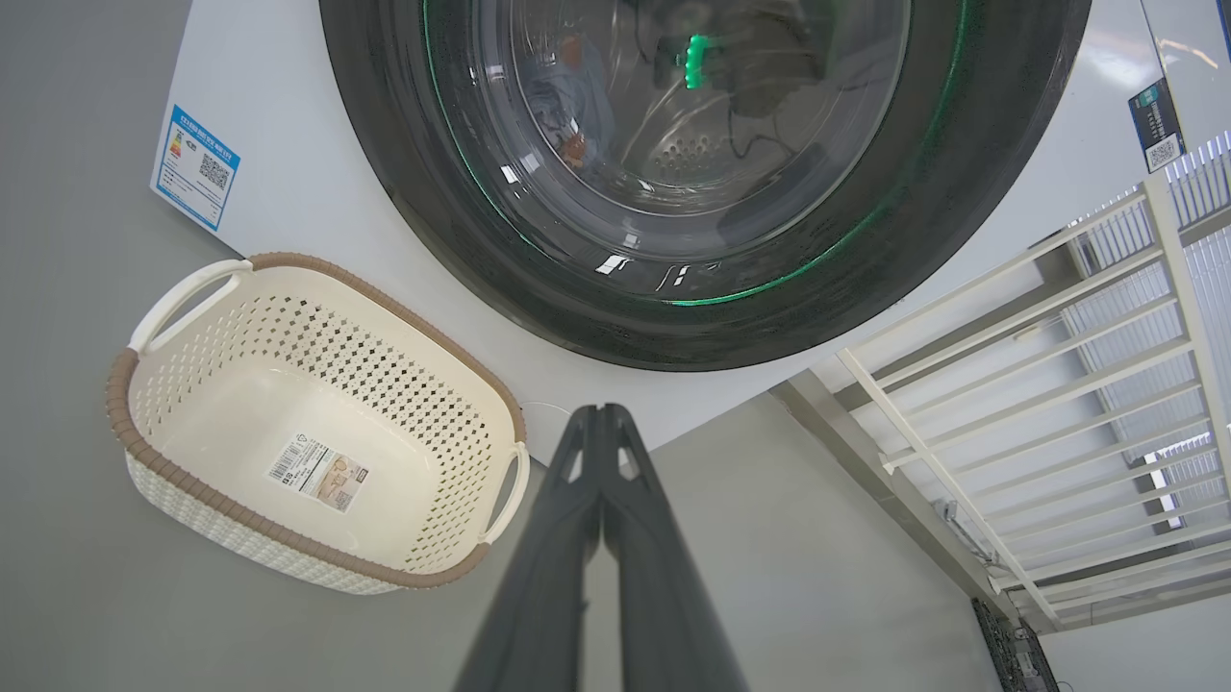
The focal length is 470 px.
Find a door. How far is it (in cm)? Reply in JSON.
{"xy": [866, 241], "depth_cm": 33.1}
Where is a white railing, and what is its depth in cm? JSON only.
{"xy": [1092, 381], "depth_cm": 126.0}
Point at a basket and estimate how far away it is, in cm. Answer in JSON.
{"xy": [385, 308], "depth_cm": 43.9}
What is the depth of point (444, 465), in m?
0.505
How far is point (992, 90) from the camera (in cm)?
26.3
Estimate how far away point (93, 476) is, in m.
0.325
